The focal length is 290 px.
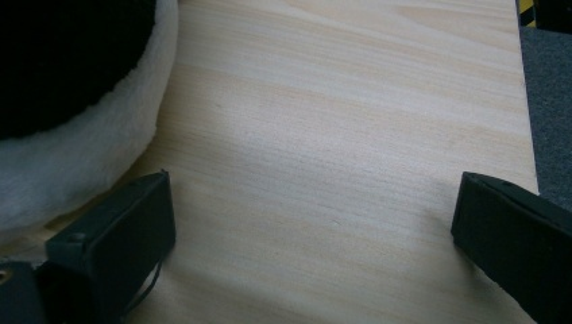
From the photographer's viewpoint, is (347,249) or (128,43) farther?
(347,249)

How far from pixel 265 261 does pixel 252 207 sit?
0.019m

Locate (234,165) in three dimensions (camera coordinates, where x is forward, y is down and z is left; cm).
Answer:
(11.1, 0.1, 1.9)

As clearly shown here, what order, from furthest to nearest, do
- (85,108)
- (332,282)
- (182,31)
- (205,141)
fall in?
(182,31) → (205,141) → (332,282) → (85,108)

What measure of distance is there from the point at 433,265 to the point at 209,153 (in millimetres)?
87

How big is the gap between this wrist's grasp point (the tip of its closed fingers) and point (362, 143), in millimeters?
25

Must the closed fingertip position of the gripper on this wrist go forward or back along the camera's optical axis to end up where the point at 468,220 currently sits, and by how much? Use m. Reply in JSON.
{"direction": "back", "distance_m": 0.034}

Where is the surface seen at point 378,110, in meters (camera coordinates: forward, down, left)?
(0.122, -0.021, -0.039)

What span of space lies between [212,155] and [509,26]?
0.156 metres

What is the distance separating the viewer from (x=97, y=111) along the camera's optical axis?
0.064m

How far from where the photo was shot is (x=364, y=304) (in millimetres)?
89

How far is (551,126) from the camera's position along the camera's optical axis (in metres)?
0.850

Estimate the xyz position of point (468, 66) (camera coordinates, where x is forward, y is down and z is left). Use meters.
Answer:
(0.132, -0.043, -0.083)

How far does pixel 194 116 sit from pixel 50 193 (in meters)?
0.064

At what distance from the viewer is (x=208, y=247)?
0.319 ft

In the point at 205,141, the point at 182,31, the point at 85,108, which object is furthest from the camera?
the point at 182,31

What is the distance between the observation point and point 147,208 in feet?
0.230

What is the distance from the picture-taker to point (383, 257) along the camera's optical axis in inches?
3.74

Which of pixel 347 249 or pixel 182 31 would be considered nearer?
pixel 347 249

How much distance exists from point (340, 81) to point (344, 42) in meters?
0.025

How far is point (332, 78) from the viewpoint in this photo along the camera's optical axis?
0.129 metres

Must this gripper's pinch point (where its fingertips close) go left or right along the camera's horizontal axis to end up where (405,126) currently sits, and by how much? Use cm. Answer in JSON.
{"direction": "right", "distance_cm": 4.0}

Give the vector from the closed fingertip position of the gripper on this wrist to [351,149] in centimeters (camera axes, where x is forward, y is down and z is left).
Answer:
(0.1, -1.1, -1.7)

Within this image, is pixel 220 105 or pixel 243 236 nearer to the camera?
pixel 243 236

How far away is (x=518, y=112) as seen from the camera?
121 millimetres

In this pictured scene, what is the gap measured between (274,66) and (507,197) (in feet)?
0.330

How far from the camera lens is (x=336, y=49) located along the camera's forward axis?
0.452 feet
